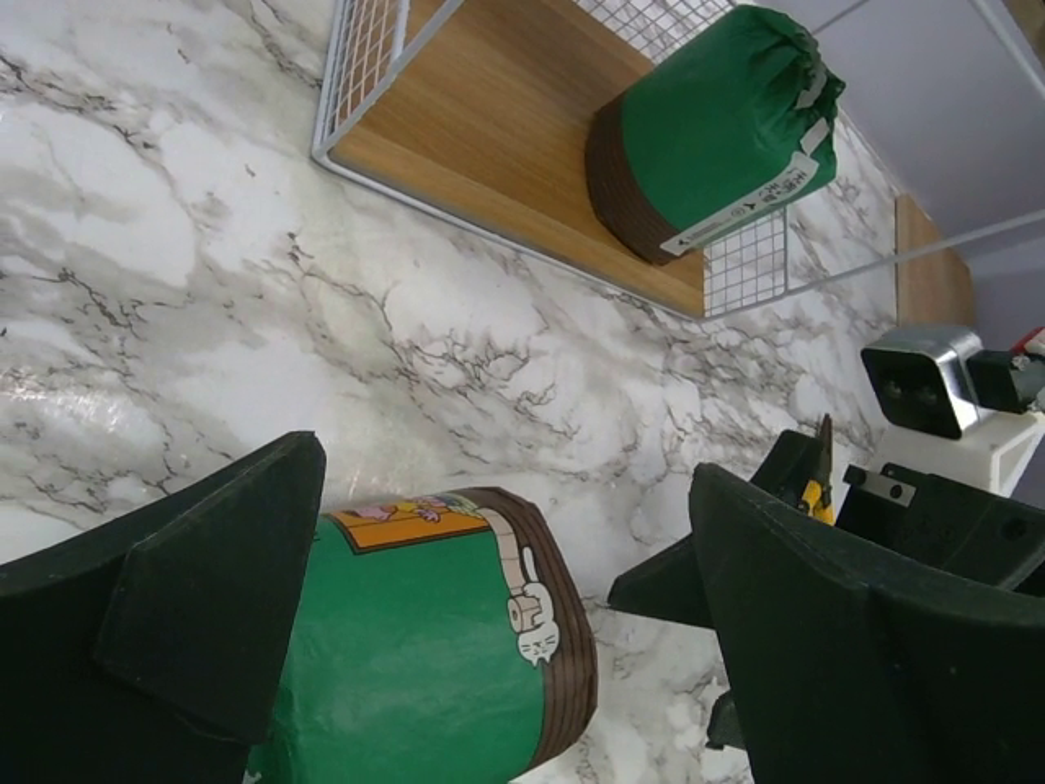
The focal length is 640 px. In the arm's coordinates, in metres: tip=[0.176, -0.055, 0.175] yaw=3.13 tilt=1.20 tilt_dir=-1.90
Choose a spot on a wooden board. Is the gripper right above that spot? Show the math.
Wooden board: pixel (477, 131)
Where the gripper would land: (273, 507)
Error right in the image ≈ 0.092 m
Error up in the image ≈ 0.212 m
Image right, in the arm's axes = (cos(yaw), sin(yaw)) = (cos(3.13), sin(3.13)) = (-1.000, 0.012)
Image up, in the arm's axes = (-sin(yaw), cos(yaw)) = (-0.012, -1.000)
Move = error right × image right + error up × image up = 0.092 × (-1.000, 0.012) + 0.212 × (-0.012, -1.000) = (-0.095, -0.211) m
New position = tip + move = (0.176, -0.055) + (-0.095, -0.211) = (0.081, -0.266) m
Distance to move = √((-0.095)² + (-0.211)²) = 0.231 m
Lined up (within 0.02 m)? 0.231 ≥ 0.02, so no
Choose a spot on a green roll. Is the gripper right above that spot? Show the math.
Green roll: pixel (715, 139)
Where the gripper would land: (273, 507)
Error right in the image ≈ 0.190 m
Error up in the image ≈ 0.199 m
Image right, in the arm's axes = (cos(yaw), sin(yaw)) = (cos(3.13), sin(3.13)) = (-1.000, 0.012)
Image up, in the arm's axes = (-sin(yaw), cos(yaw)) = (-0.012, -1.000)
Move = error right × image right + error up × image up = 0.190 × (-1.000, 0.012) + 0.199 × (-0.012, -1.000) = (-0.192, -0.197) m
New position = tip + move = (0.176, -0.055) + (-0.192, -0.197) = (-0.016, -0.252) m
Distance to move = √((-0.192)² + (-0.197)²) = 0.275 m
Lined up (within 0.02 m)? 0.275 ≥ 0.02, so no
